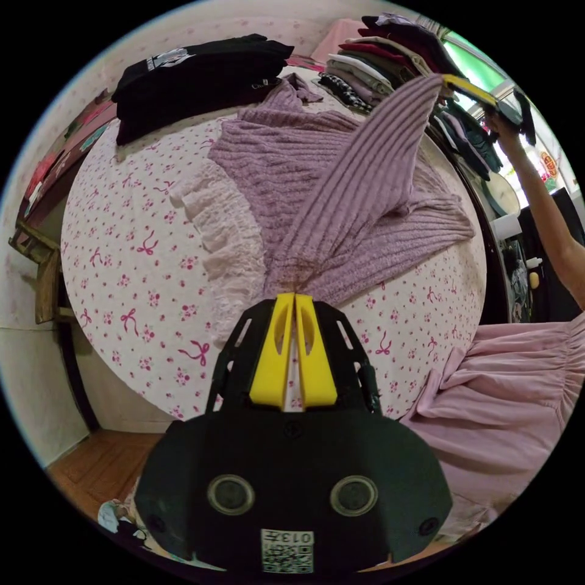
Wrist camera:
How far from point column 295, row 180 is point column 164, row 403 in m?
As the crow flies, point column 164, row 403 to point column 295, row 180 is 0.35 meters.

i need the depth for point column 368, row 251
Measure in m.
The camera depth at point column 368, row 251 is 0.22 meters.

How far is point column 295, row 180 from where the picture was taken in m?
Along the camera's viewing axis, point column 295, row 180 is 0.22 meters out.

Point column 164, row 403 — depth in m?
Point column 164, row 403 appears at a camera distance of 0.15 meters.

